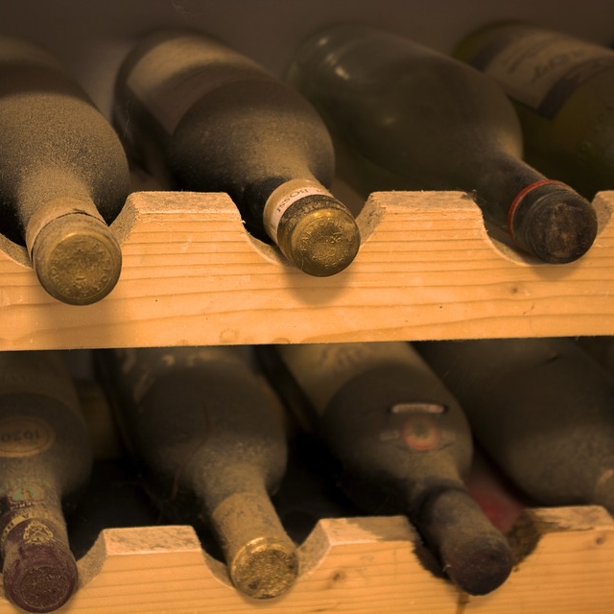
Looking through the camera, the bottle mouth located at <77, 259> is about 45.4 centimetres away.
The white bottle label located at <545, 66> and point <579, 163> sit about 5.6 centimetres from each other.
Between the bottle neck located at <250, 533> and the wine bottle located at <436, 133>, the one lying at greater depth is the wine bottle.
The depth of the white bottle label located at <545, 66> is 69.1 centimetres.
The bottle neck located at <250, 533> and the wine bottle located at <436, 133> are 22.3 centimetres apart.
The camera sees point <302, 481> at a depth of 66.4 centimetres.
